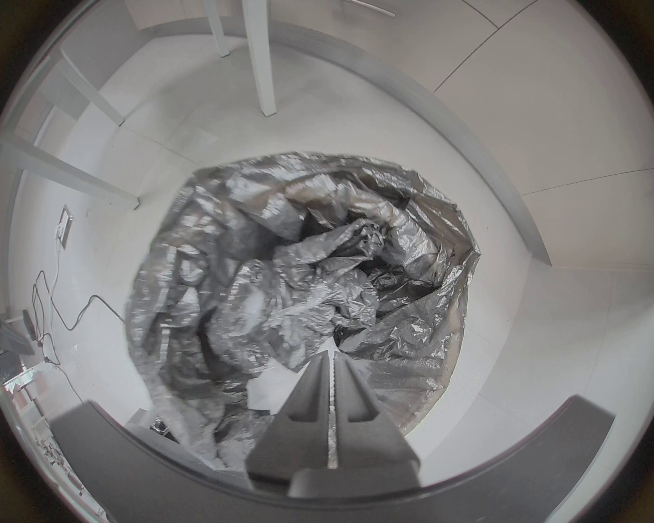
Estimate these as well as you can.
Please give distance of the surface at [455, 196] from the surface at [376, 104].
32.4 cm.
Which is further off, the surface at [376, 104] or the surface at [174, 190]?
The surface at [376, 104].
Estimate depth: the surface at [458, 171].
40.3 cm.
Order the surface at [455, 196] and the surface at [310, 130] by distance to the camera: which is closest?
The surface at [310, 130].
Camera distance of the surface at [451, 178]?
39.6 cm.
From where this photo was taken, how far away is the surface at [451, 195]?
39.7 cm.
